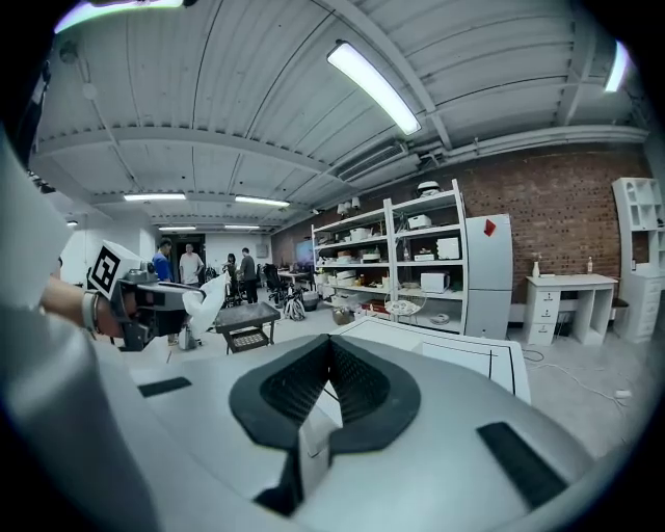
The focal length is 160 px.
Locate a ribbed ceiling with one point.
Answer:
(207, 105)

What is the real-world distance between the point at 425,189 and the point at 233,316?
2708 millimetres

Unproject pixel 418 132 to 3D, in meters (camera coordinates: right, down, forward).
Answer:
(1.243, -1.857, 1.720)

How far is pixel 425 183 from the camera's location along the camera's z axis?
176.2 centimetres

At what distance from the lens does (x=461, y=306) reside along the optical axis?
195.5 centimetres

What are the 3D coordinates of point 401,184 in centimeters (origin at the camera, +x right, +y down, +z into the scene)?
(130.3, -143.7, 263.9)

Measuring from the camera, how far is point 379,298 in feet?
9.851

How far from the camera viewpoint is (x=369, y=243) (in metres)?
3.110

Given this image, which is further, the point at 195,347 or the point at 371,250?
the point at 371,250

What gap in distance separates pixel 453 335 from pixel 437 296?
4.810 feet

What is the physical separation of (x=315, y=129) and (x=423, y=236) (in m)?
2.237

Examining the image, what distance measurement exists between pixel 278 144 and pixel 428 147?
2205mm

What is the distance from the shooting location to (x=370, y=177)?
8.532ft

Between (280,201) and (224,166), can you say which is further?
(280,201)

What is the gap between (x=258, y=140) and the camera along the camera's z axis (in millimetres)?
1769

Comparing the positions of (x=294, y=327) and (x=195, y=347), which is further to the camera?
(x=294, y=327)

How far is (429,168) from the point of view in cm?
212.1

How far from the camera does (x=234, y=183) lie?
2781mm
